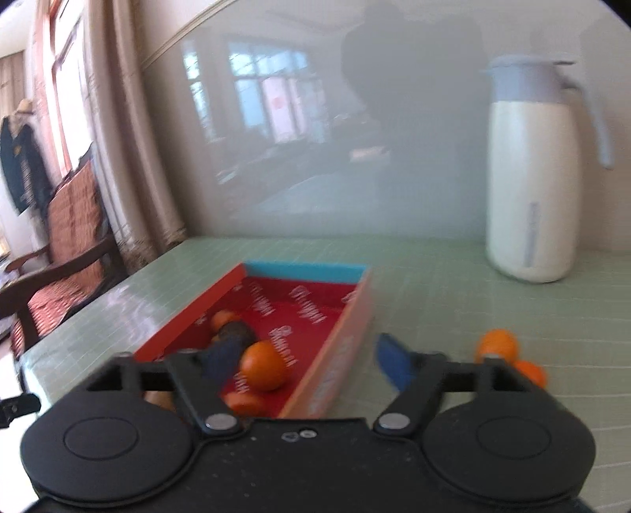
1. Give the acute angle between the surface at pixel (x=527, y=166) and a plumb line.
About 8°
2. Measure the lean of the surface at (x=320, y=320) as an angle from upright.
About 88°
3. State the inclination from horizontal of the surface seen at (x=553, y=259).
About 87°
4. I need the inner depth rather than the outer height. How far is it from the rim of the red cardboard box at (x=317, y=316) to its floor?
About 5.4 centimeters
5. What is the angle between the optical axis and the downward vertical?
About 65°
